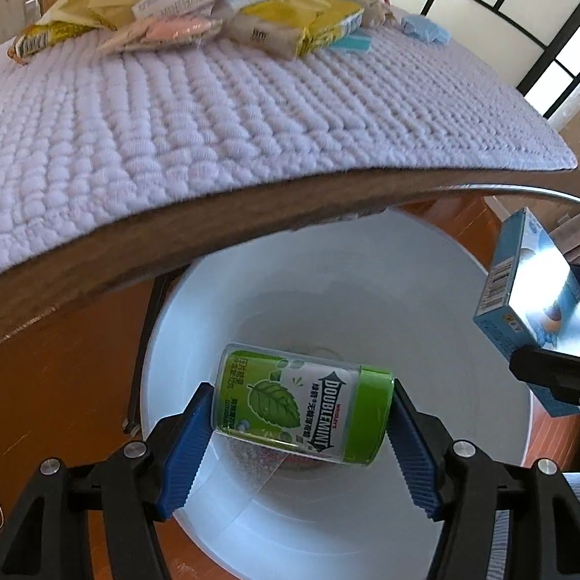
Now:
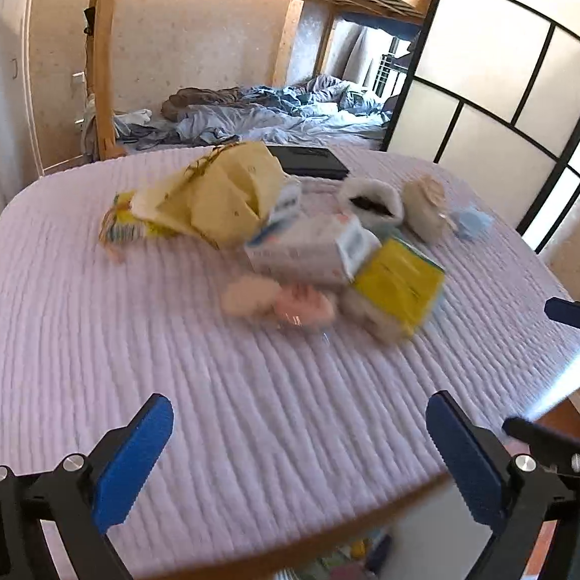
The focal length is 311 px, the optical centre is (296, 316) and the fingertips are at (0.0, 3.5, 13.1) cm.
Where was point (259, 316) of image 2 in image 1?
[131, 45]
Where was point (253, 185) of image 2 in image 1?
out of view
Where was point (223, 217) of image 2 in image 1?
out of view
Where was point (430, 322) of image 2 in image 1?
[348, 54]
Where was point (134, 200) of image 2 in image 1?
[44, 15]
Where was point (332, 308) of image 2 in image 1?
[211, 24]
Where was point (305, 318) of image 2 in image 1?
[178, 33]
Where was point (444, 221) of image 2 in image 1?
[380, 3]
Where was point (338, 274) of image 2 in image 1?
out of view
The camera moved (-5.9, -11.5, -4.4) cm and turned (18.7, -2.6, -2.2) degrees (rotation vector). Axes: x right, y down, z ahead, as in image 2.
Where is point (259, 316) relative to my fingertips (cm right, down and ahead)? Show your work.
Match in image 1: (131, 45)
Lens distortion: too large to triangulate
Depth by eye ≈ 19.4 cm
Right of the camera = (x - centre x) · depth / focal length = (259 - 296) · 19.4 / 311 = -2.3 cm
Down from the camera = (y - centre y) · depth / focal length = (316 - 316) · 19.4 / 311 = 0.0 cm
Offset = (right, down, depth) - fingertips = (-2.3, 0.0, 19.4) - (0.0, 3.5, 13.1) = (-2.3, -3.5, 6.3) cm
Would closing now pinch that exact spot? no
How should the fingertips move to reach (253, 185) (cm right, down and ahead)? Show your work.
Match in image 1: out of view, so can't triangulate
Depth by eye ≈ 19.1 cm
Right of the camera ≈ -2.8 cm
Down from the camera ≈ -8.6 cm
Offset = (right, down, depth) - fingertips = (-2.8, -8.6, 19.1) - (0.0, 3.5, 13.1) = (-2.8, -12.1, 6.0) cm
Would closing now pinch that exact spot? no
